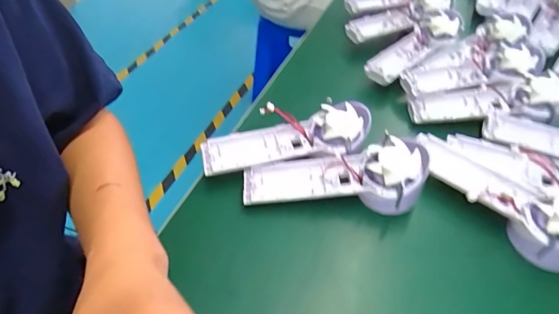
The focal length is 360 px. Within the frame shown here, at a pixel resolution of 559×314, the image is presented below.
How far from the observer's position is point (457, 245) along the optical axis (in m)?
0.366

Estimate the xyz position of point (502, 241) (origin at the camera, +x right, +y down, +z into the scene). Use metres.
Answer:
(0.212, 0.081, 0.345)

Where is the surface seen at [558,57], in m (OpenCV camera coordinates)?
(0.390, -0.140, 0.509)

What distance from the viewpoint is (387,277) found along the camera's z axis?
42.5 cm

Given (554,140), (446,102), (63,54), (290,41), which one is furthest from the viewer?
(290,41)

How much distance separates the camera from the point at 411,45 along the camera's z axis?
502 mm

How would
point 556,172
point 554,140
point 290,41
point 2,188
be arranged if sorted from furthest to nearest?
point 290,41
point 554,140
point 556,172
point 2,188

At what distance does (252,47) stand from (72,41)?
1.895 m

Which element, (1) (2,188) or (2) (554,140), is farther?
(2) (554,140)

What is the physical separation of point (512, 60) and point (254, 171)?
357 millimetres

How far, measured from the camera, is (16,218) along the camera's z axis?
28.1 cm

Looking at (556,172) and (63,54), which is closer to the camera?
(63,54)

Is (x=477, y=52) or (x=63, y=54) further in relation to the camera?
(x=477, y=52)

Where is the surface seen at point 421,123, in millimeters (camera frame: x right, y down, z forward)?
(169, -39, 431)

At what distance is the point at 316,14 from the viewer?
1.038 m

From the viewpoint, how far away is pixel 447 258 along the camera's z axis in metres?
0.379

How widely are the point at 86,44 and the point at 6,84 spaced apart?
9.9 cm

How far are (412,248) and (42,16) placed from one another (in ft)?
1.321

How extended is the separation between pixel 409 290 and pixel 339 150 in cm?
18.9

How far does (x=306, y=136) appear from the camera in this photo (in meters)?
0.389

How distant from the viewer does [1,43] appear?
0.771 ft

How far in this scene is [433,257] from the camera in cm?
38.6

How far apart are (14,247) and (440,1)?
604 mm
